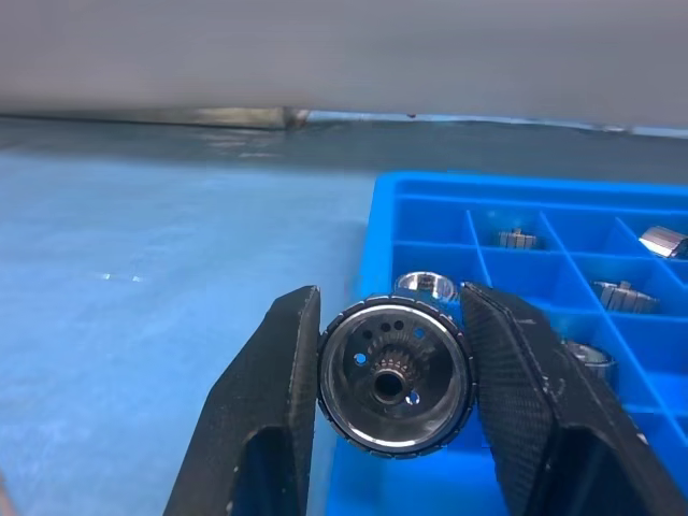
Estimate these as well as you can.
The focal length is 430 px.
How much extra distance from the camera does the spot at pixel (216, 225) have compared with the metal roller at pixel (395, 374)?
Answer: 28.4cm
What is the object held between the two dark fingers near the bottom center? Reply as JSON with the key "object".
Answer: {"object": "round metal part with a toothed center"}
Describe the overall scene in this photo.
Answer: A gripper with two dark, ridged fingers holds a round metal part with a toothed center above a blue work surface. To the right is a bright blue tray divided into compartments, some of which contain small metal parts. A blurry gray band runs across the top of the view.
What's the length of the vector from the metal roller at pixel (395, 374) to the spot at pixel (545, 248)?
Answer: 23.0cm
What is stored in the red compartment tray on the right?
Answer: The tray is blue; it holds metal parts.
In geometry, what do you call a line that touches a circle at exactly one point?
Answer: It is called a tangent.
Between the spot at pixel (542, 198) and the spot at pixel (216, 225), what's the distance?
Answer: 26.1cm
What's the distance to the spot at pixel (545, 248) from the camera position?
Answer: 27.8cm
